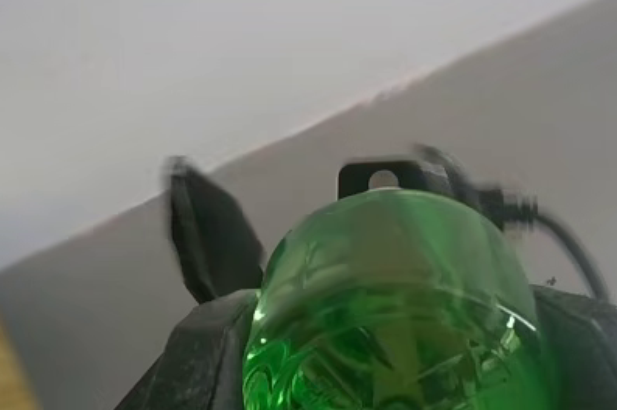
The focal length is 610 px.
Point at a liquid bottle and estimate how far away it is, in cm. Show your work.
Location: (387, 340)
Opposite edges: (246, 348), (544, 348)
Span in pixels = 544 - 246 = 298 px
True span ~ 3.9 cm
Distance = focal length * true span / span in pixels = 610 * 3.9 / 298 = 8.0 cm
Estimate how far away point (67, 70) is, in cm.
39.3
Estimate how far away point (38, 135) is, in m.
0.453
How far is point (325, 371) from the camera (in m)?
0.082
